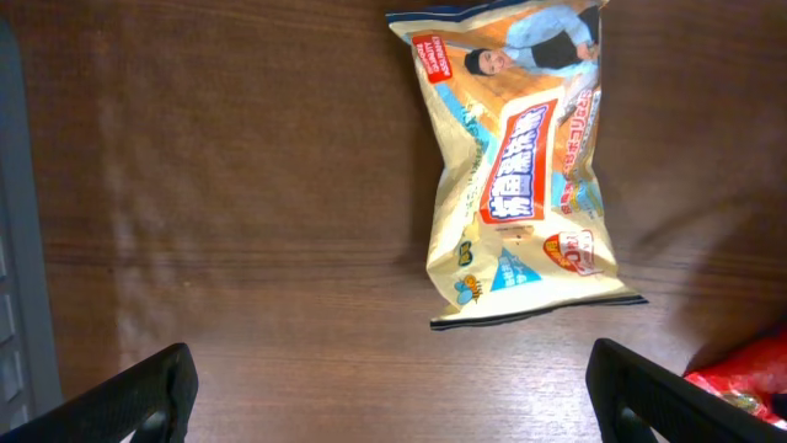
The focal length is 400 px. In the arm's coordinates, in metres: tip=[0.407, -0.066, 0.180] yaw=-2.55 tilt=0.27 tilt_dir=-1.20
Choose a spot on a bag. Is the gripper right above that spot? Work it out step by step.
Bag: pixel (523, 160)
Going straight down, the gripper lands at: (377, 218)
Offset right in the image ≈ 0.090 m
Offset up in the image ≈ 0.042 m
Image right, in the arm's axes = (cos(yaw), sin(yaw)) = (cos(-2.55), sin(-2.55)) = (-0.830, -0.558)
Image up, in the arm's axes = (-sin(yaw), cos(yaw)) = (0.558, -0.830)
Move = offset right * image right + offset up * image up = 0.090 * (-0.830, -0.558) + 0.042 * (0.558, -0.830) = (-0.051, -0.085) m
Goal = tip + move = (0.407, -0.066) + (-0.051, -0.085) = (0.356, -0.151) m
Length of the move = sqrt((-0.051)^2 + (-0.085)^2) = 0.099 m
Lined up (within 0.02 m)? 0.099 >= 0.02, so no
